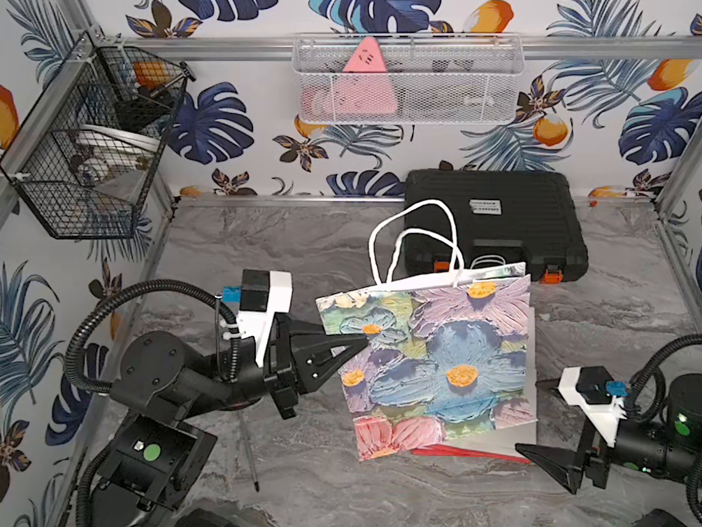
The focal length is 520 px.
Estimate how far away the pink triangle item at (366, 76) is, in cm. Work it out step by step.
Physical span ≈ 13.3 cm
Endpoints: (366, 36), (366, 115)
Span in pixels = 115 - 36 = 79 px
Distance = focal length · physical span / span in pixels = 520 · 13.3 / 79 = 87.5 cm
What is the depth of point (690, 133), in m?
1.122
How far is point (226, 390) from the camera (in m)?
0.517
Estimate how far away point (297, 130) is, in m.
1.131
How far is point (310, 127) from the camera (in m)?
1.131
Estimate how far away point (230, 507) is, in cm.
82.6
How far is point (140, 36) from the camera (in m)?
0.951
